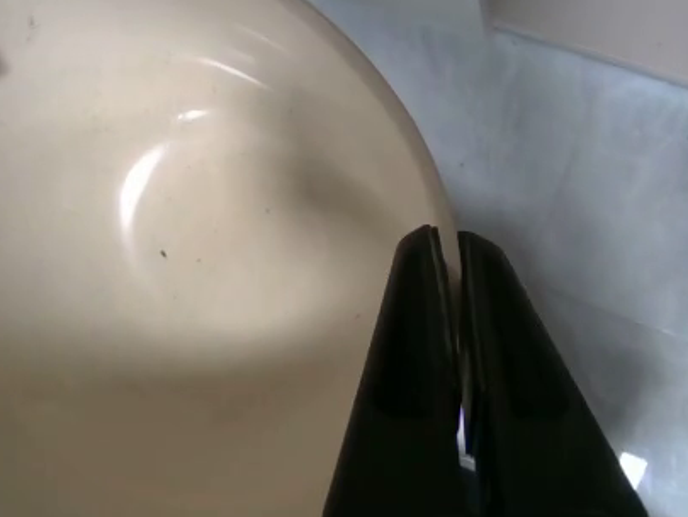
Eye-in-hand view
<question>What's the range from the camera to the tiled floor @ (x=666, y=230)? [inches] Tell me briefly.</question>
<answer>About 24 inches.</answer>
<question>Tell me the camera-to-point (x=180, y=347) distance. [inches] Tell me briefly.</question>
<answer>Depth: 7 inches.</answer>
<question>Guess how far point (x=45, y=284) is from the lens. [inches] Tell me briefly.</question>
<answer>I'd estimate 7 inches.</answer>
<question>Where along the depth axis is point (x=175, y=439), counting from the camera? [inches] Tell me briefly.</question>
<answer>It's about 7 inches away.</answer>
